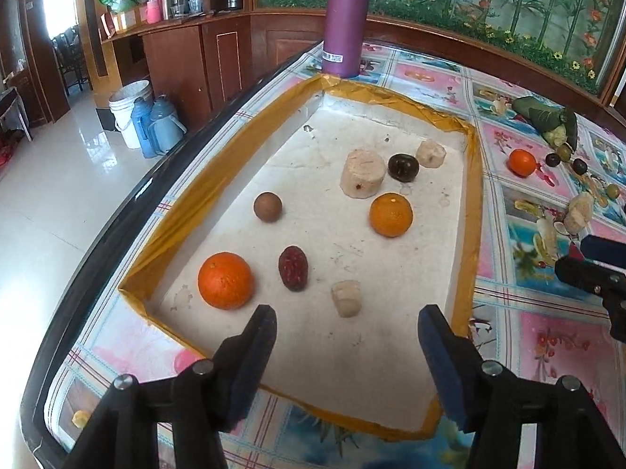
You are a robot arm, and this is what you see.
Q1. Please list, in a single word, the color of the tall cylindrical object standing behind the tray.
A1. Purple

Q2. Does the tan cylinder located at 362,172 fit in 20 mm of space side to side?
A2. no

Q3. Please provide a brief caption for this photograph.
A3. Gripper above assorted foods

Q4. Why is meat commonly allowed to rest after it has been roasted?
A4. Resting allows the juices to redistribute, so that less liquid is lost when the meat is carved.

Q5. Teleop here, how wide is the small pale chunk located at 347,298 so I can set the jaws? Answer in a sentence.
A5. The physical width of the small pale chunk located at 347,298 comes out to 18 mm.

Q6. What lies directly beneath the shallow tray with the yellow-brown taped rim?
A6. The tray rests on a table covered with a colorful patterned cloth.

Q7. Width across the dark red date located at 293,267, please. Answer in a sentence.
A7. To grasp the dark red date located at 293,267, the gripper must open about 19 mm.

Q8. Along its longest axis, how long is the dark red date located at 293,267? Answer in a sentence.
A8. The object referred to as the dark red date located at 293,267 is roughly 30 mm long.

